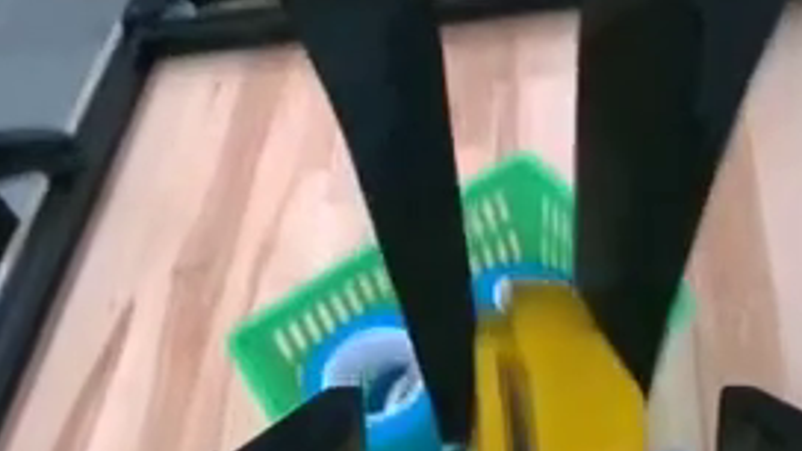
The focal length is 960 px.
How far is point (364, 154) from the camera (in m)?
0.100
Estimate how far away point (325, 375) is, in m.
0.375
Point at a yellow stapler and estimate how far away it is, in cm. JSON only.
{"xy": [555, 387], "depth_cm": 9.7}
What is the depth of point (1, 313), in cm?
48.3
